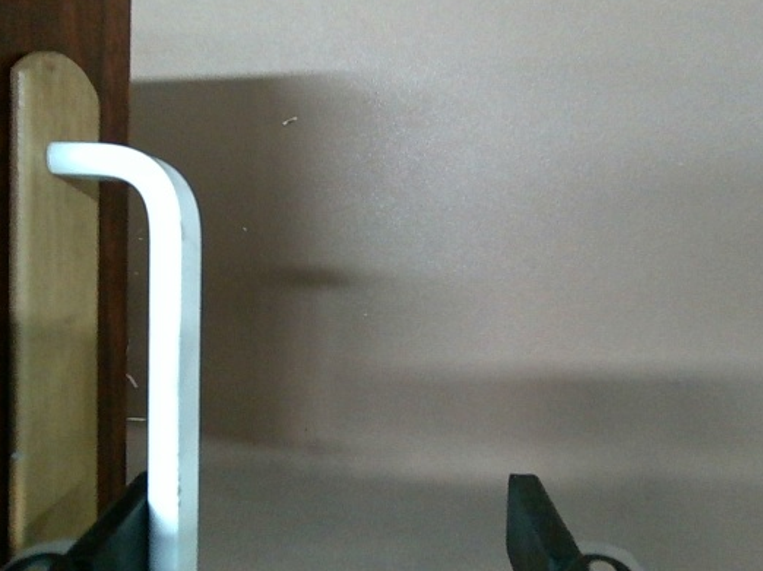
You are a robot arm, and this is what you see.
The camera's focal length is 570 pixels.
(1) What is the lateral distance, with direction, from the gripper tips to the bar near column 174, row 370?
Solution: Left 34 mm.
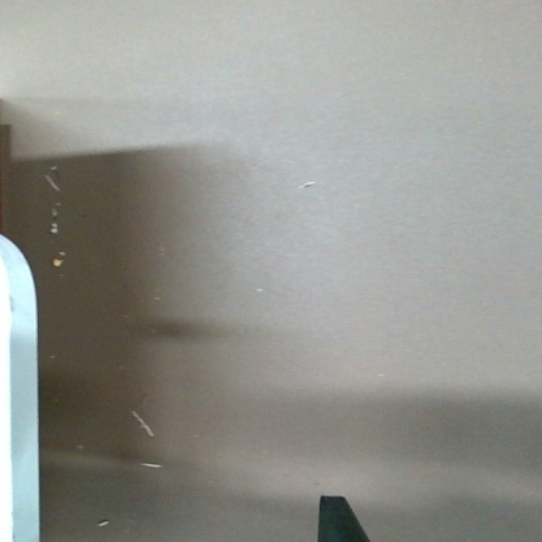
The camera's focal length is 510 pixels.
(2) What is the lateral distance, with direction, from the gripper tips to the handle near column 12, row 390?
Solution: Left 36 mm.
